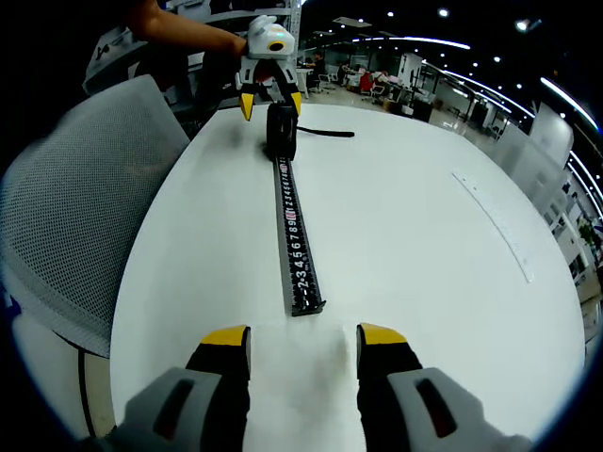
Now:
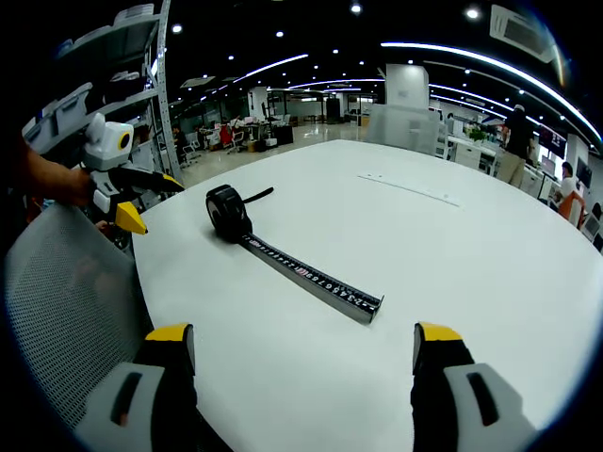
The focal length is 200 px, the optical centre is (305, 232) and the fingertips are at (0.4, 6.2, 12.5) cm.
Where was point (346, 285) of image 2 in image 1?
[310, 258]
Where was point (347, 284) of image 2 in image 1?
[312, 259]
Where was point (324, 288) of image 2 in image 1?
[290, 246]
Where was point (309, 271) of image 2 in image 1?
[297, 219]
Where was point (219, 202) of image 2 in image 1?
[274, 115]
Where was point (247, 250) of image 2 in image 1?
[272, 171]
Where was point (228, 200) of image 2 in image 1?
[286, 117]
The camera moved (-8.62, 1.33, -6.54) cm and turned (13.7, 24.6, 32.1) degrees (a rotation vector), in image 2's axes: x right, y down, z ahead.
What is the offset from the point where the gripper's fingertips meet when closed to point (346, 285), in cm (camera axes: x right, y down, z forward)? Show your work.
Same point in image 1: (310, 258)
Lens distortion: small
Without the rotation = (310, 258) rotated by (-13.7, -24.6, -32.1) degrees = (252, 329)
Parallax in x = 252 - 346 = -94 px
Pixels from centre = 252 - 305 = -53 px
Depth = (focal length * move right - pixels from centre * move ahead) / parallax = (200 * (-8.62) - (-53) * (-6.54)) / (-94) = (-1724 - 346.62) / (-94) = -2070.62 / (-94) = 22.0 cm
Right of the camera ~ 4.7 cm
Down from the camera ~ 6.1 cm
From the fingertips = (right, down, depth) - fingertips = (4.7, 6.1, 22.0) - (0.4, 6.2, 12.5) = (4.3, -0.1, 9.5) cm
Would closing now pinch that exact spot? no
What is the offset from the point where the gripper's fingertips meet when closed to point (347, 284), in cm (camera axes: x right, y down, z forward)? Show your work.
Same point in image 1: (312, 259)
Lens distortion: small
Without the rotation = (312, 259) rotated by (-13.7, -24.6, -32.1) degrees = (254, 328)
Parallax in x = 254 - 347 = -93 px
Pixels from centre = 254 - 305 = -51 px
Depth = (focal length * move right - pixels from centre * move ahead) / parallax = (200 * (-8.62) - (-51) * (-6.54)) / (-93) = (-1724 - 333.54) / (-93) = -2057.54 / (-93) = 22.1 cm
Right of the camera ~ 4.8 cm
Down from the camera ~ 6.0 cm
From the fingertips = (right, down, depth) - fingertips = (4.8, 6.0, 22.1) - (0.4, 6.2, 12.5) = (4.4, -0.2, 9.6) cm
Would closing now pinch that exact spot? no
